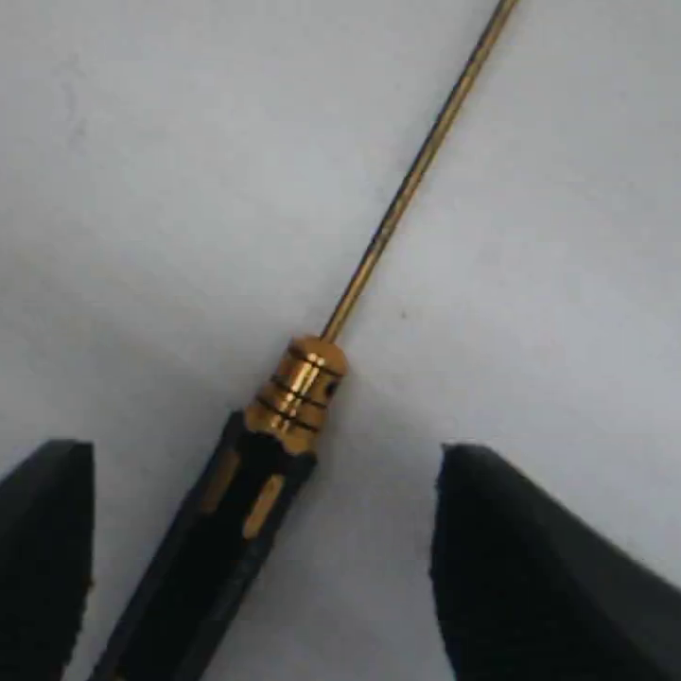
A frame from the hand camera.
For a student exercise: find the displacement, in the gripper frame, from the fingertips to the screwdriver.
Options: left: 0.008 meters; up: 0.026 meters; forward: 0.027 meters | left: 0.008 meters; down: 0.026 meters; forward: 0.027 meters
left: 0.008 meters; down: 0.026 meters; forward: 0.027 meters
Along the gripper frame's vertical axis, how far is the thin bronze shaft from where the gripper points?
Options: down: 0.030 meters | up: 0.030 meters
up: 0.030 meters
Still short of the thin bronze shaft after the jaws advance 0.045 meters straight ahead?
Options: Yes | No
Yes
